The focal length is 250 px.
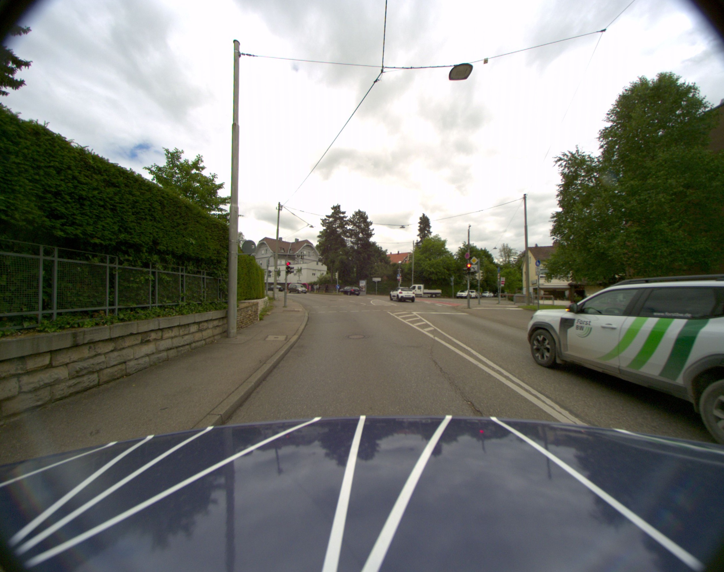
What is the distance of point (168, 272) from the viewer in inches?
207

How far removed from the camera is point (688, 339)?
268 cm

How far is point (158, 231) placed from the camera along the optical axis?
15.2ft

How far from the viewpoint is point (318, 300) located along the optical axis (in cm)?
2759

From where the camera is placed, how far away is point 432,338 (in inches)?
314

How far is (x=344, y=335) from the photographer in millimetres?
8869

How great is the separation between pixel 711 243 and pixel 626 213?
320 cm

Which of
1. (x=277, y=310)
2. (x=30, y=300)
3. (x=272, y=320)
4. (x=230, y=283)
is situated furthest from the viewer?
(x=277, y=310)

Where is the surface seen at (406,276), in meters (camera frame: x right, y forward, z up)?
(7.89, 46.91, 2.30)

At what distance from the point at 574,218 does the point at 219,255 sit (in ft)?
49.3

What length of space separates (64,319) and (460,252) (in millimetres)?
55248

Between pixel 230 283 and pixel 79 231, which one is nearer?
pixel 79 231

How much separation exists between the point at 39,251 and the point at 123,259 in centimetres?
101

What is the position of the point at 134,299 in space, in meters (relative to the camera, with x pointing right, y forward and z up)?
(-3.96, 4.40, -0.18)

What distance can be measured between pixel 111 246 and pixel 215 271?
3.24m

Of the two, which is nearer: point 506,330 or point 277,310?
point 506,330

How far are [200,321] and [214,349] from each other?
87 cm

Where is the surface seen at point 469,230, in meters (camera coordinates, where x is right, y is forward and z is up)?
(7.60, 18.27, 4.20)

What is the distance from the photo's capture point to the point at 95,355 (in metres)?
3.52

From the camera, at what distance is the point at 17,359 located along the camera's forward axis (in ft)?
8.64

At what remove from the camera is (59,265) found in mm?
3347

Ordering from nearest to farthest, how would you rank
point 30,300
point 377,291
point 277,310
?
point 30,300 → point 277,310 → point 377,291
